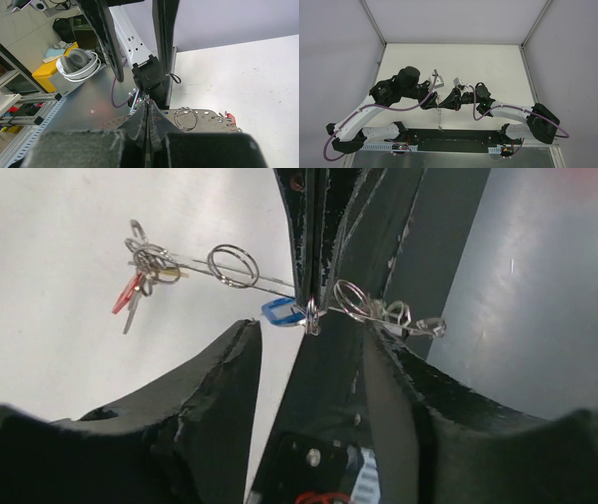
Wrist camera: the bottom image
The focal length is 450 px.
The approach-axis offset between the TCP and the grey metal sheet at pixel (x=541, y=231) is 10 in.
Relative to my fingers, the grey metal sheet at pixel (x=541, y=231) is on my right.
